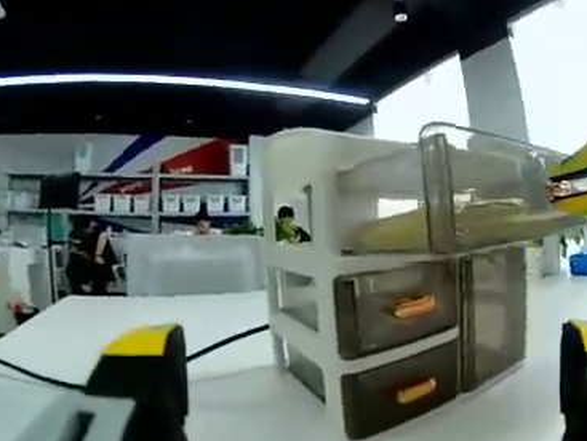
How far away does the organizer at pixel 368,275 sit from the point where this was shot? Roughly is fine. The camera is 222 millimeters from the organizer at pixel 368,275.
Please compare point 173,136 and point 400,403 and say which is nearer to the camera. I'd say point 400,403.
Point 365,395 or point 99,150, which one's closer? The nearer one is point 365,395.
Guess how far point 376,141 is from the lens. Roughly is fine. 226 millimeters, roughly.
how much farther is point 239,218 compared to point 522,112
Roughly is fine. 3117 millimeters.
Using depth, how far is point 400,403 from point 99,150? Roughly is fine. About 5492 millimeters apart.
